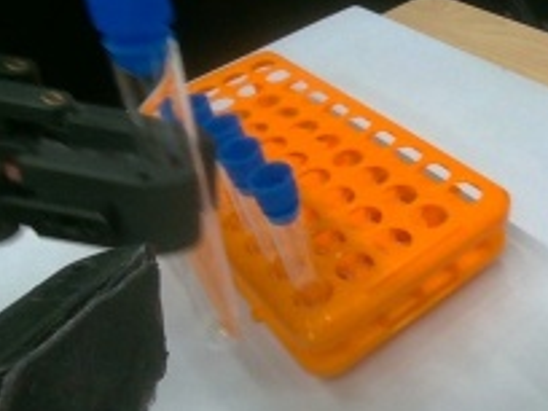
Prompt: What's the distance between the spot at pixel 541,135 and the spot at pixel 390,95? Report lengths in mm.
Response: 125 mm or so.

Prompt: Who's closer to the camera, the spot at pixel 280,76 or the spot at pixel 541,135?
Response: The spot at pixel 541,135 is in front.

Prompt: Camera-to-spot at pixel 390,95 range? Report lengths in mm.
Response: 448 mm.

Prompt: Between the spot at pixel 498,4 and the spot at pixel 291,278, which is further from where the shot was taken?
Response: The spot at pixel 498,4 lies farther out.

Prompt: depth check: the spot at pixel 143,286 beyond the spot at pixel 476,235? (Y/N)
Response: N.

